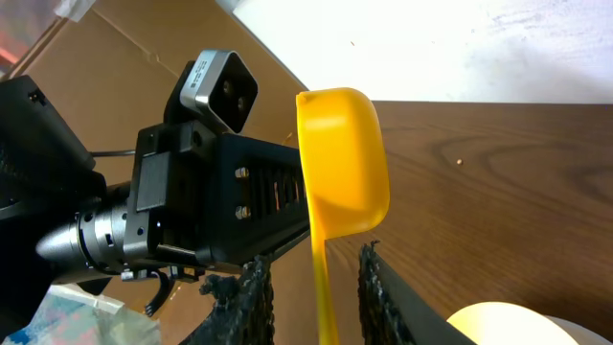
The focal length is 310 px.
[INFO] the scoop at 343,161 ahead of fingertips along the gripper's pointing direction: 28 mm
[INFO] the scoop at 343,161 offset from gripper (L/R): right: 14 mm
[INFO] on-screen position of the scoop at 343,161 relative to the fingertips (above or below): above
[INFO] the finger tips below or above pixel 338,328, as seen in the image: above
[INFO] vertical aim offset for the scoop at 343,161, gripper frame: up: 29 mm
